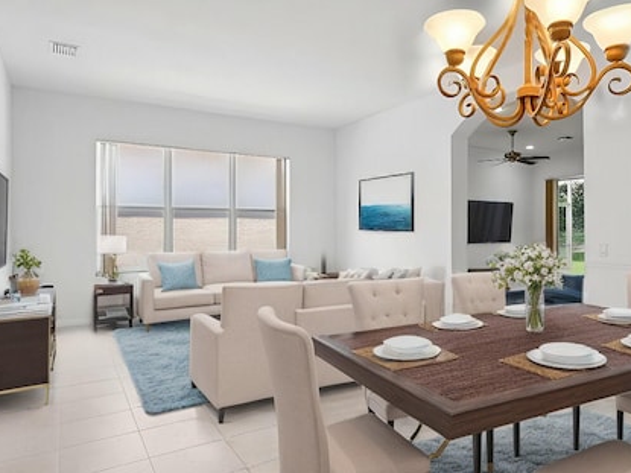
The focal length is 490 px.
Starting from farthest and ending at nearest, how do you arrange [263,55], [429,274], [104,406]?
[429,274]
[263,55]
[104,406]

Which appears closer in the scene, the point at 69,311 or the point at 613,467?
the point at 613,467

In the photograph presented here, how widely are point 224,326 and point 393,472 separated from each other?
1855 mm

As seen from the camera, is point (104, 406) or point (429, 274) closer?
point (104, 406)

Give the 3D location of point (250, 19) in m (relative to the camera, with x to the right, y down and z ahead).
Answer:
(-0.50, -1.72, 3.95)

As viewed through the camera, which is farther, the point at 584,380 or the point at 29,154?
the point at 29,154

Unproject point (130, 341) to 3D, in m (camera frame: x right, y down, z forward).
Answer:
(-1.95, 1.12, 5.62)

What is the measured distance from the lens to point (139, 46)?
4.68 m

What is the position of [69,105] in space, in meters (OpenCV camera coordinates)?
(-2.99, -1.62, 6.51)

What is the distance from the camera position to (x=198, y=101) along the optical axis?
6587 millimetres

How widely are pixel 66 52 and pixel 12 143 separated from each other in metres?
1.89

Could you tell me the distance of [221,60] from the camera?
16.2 feet

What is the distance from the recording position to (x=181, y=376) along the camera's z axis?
425 centimetres

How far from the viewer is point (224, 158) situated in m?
7.59

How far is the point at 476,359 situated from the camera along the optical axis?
6.06 ft

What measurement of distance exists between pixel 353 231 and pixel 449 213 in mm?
2264

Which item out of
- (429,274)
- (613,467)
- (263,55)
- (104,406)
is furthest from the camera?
(429,274)

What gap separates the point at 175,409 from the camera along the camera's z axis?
3.53 metres

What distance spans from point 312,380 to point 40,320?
2839 mm

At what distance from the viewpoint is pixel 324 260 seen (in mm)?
8083

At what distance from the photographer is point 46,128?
252 inches

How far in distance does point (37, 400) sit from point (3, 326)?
638mm

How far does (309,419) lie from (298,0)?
120 inches
